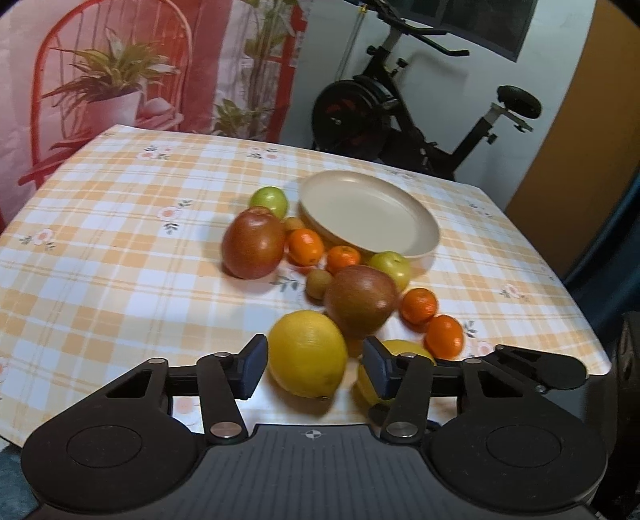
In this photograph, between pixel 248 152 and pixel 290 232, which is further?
pixel 248 152

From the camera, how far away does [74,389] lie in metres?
0.157

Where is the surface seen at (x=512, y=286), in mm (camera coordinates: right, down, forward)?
(302, 24, 381)

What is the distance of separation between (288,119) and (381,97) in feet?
1.777

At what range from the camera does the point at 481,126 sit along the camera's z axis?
3.207ft

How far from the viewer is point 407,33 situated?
92.1 centimetres

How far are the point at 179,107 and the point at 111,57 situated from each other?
0.267 meters

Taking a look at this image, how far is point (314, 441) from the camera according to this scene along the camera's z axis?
57mm

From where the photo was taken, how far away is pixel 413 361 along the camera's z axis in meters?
0.101

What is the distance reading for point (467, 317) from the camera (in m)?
0.311

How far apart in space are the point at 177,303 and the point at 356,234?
22.4 centimetres

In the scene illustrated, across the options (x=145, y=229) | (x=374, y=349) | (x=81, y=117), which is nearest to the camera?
(x=374, y=349)

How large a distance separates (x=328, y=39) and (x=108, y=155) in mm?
1430

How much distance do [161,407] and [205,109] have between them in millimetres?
867

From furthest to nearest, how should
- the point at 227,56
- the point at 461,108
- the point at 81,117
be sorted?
the point at 461,108 → the point at 227,56 → the point at 81,117

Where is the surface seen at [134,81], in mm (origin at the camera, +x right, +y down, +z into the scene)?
(-393, -417, 472)

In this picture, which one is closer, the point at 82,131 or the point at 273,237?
the point at 273,237

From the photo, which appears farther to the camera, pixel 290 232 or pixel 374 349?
pixel 290 232

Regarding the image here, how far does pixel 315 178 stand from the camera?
406 mm

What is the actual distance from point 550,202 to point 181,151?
994mm

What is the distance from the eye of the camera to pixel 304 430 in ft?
0.199

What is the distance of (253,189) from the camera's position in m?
0.393

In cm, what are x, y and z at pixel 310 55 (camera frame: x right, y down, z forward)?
(-1.4, -112.0, 126.6)
